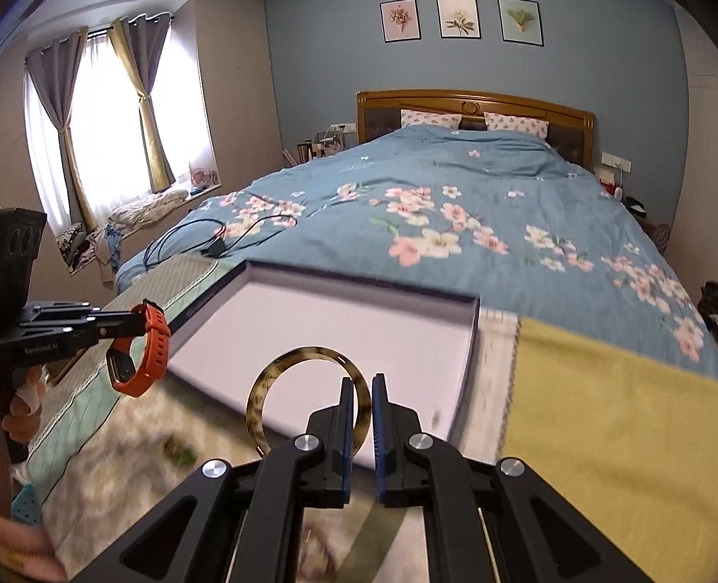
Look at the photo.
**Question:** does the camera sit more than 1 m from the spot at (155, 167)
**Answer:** Yes

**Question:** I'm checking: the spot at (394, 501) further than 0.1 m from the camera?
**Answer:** No

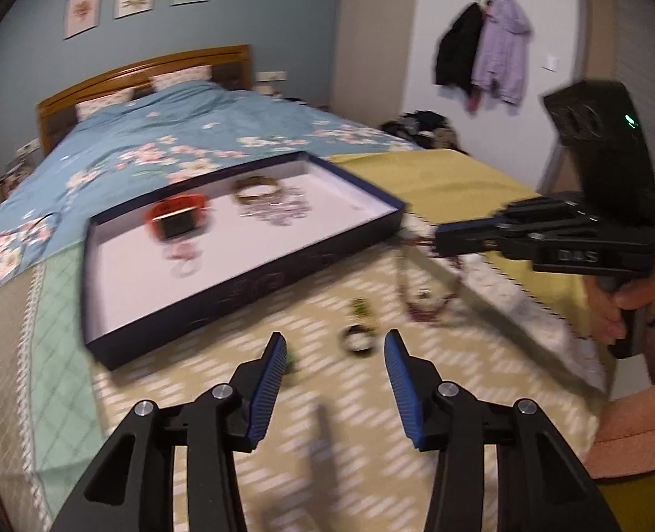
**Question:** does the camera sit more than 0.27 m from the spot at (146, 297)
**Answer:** No

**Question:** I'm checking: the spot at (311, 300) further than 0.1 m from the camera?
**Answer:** Yes

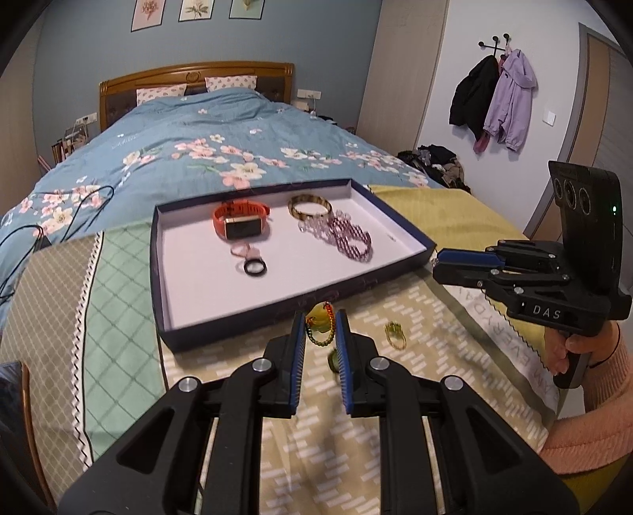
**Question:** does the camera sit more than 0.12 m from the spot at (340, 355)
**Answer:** No

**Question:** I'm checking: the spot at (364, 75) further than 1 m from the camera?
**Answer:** Yes

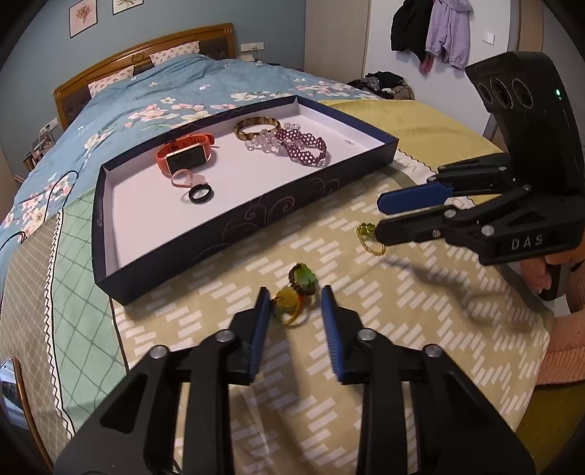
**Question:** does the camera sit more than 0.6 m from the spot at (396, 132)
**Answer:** No

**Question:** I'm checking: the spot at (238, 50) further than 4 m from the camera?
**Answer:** No

